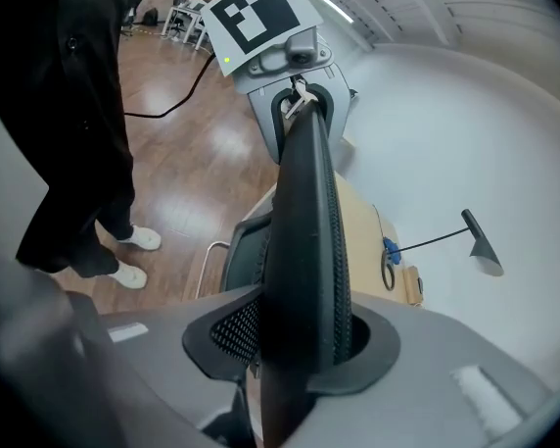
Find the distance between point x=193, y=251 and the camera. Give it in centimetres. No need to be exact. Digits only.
90
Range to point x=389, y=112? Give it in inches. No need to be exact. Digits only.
53
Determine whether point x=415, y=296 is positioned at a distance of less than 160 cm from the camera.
Yep
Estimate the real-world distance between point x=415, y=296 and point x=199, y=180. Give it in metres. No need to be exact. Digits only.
1.74
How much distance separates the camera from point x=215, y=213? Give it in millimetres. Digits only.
1078
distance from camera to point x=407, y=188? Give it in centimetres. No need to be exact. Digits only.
103
